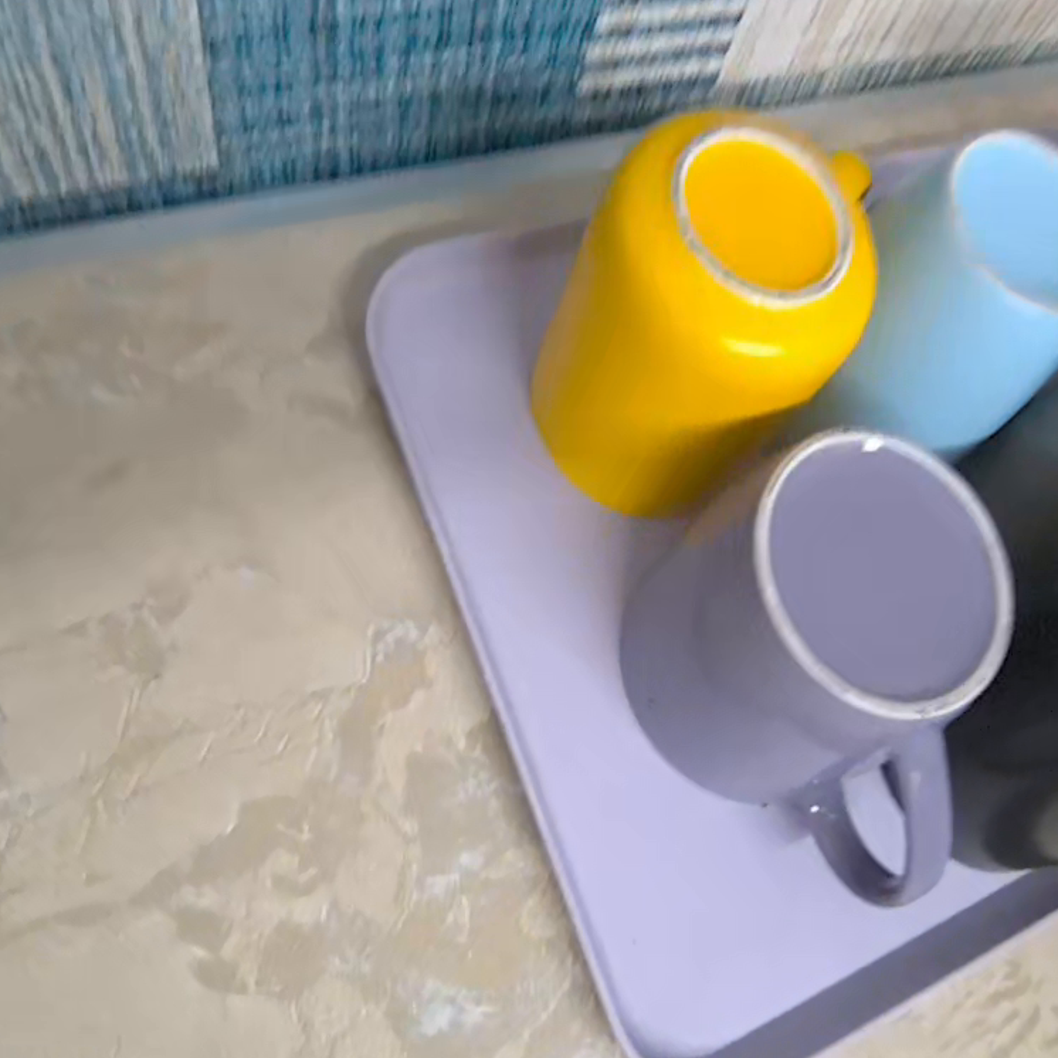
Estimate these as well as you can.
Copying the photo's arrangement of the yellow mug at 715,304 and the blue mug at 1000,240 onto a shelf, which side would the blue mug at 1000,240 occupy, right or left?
Right.
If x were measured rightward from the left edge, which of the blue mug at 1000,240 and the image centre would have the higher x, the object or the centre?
The object.
